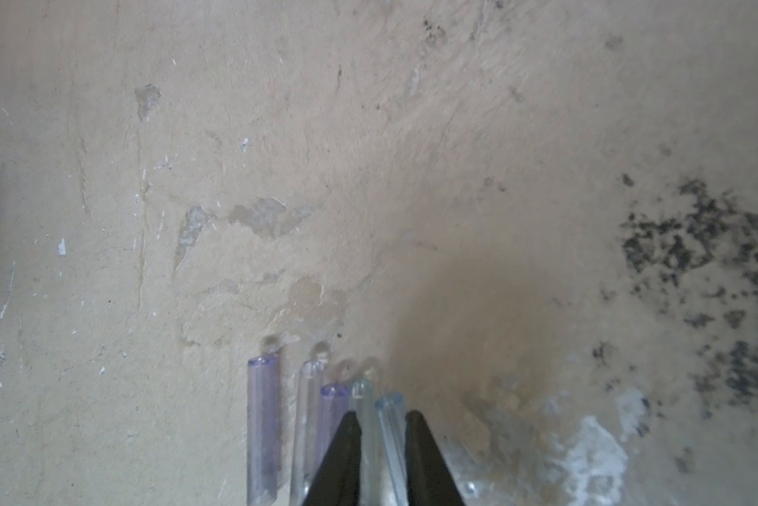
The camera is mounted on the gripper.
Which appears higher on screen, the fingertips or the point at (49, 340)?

the point at (49, 340)

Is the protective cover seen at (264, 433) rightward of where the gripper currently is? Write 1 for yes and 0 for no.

0

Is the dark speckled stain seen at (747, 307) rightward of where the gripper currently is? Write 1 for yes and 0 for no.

1

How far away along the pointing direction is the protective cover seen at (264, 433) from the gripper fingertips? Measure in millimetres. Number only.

18

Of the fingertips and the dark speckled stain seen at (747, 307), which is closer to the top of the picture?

the dark speckled stain seen at (747, 307)

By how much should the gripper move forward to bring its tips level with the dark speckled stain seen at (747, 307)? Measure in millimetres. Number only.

8

